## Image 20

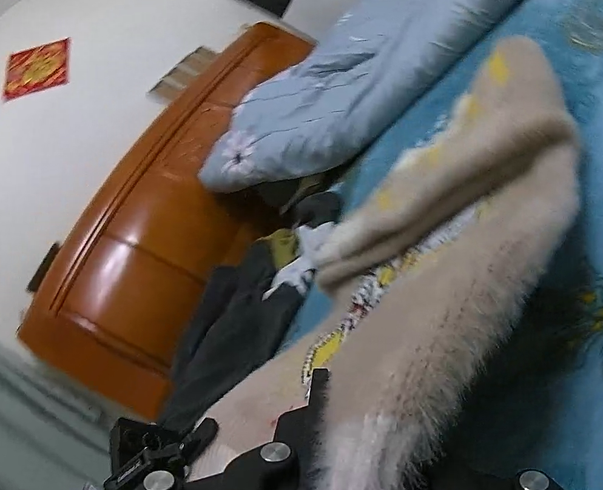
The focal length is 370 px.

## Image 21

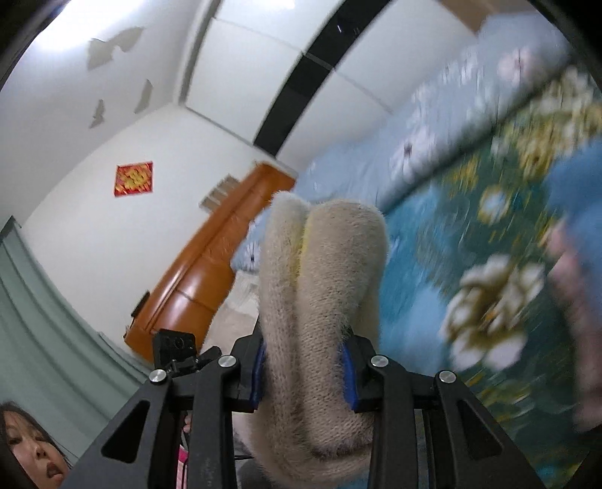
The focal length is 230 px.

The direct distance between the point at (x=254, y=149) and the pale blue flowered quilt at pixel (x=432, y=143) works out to 197 cm.
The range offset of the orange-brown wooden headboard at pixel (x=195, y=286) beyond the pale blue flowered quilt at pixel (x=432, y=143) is 72 cm.
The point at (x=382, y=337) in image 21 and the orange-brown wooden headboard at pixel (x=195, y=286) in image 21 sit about 107 cm from each other.
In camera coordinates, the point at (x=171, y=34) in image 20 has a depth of 157 cm.
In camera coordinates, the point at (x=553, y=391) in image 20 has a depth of 13 cm.
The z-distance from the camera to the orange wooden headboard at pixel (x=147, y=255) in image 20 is 102 cm.
